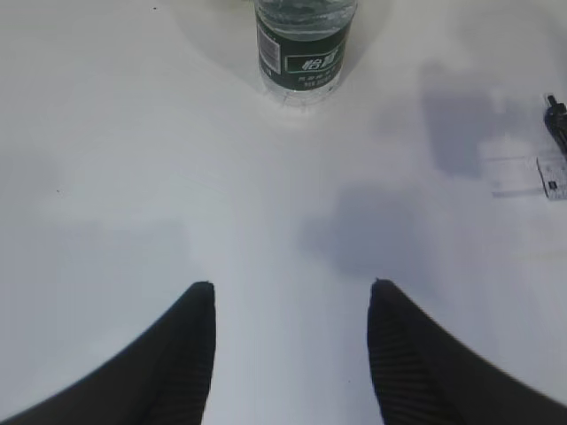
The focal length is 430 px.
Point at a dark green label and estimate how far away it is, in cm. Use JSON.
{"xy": [298, 65], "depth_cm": 27.5}
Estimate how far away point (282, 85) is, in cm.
30.1
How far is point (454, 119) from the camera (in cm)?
32.8
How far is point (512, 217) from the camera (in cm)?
30.5
